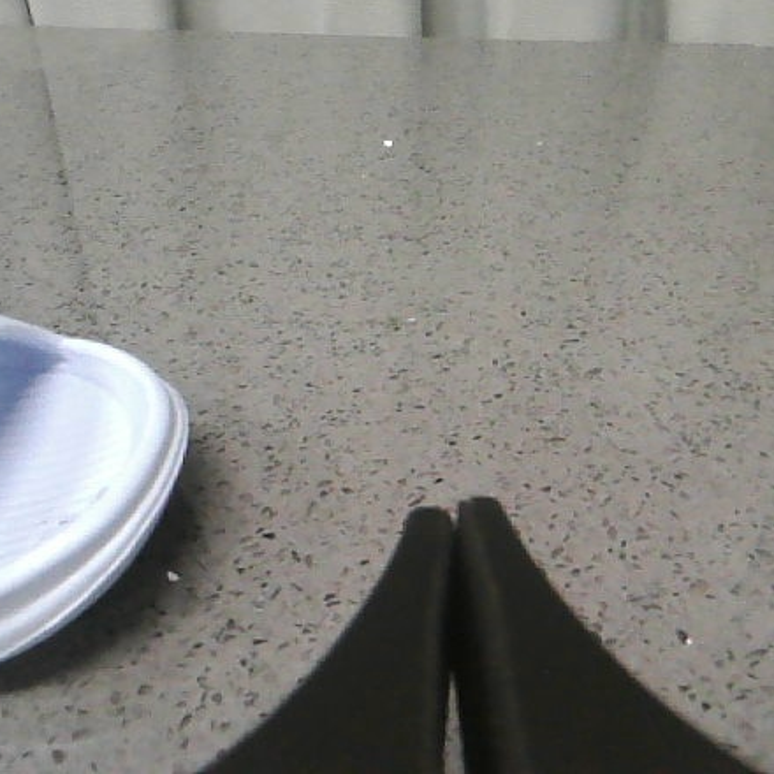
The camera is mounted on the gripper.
Prompt: Can you tell me the distance from the gripper's fingers to the slipper near (x=9, y=491), in cm? A rough figure will do. Number only.
Response: 12

